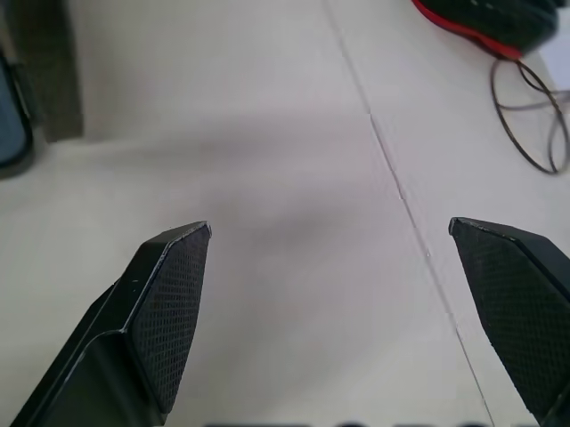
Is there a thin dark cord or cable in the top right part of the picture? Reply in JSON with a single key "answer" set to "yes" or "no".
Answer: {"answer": "yes"}
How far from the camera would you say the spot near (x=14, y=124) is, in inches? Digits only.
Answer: 5.7
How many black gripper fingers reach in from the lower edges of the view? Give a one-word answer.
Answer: Two
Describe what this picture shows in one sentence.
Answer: Two black textured gripper fingers hang over a pale surface with a thin seam running across it, with a blurry black and red object and a looped dark cord at the top right and dark objects at the top left.
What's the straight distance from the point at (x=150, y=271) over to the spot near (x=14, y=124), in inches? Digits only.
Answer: 4.9
